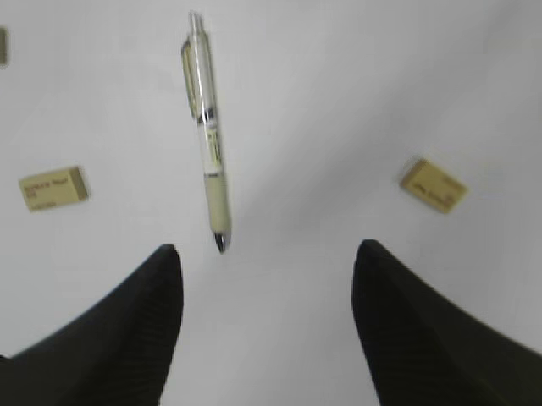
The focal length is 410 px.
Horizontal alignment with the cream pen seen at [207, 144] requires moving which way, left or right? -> left
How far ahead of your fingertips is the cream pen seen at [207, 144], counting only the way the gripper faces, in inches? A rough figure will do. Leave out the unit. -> 5
